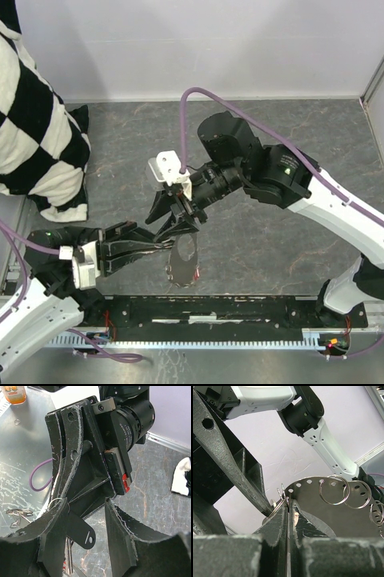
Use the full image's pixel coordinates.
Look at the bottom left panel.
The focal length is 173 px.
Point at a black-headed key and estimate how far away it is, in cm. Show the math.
Position in the image: (82, 532)
Opposite edges: (72, 540), (86, 523)
Apparent size = sqrt((86 - 72)**2 + (540 - 523)**2) = 22 px
True size ~ 2.1 cm
Depth = focal length * true size / apparent size = 173 * 2.1 / 22 = 16.5 cm
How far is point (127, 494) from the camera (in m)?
0.564
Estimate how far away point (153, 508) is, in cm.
54.8
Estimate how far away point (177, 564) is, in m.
0.035
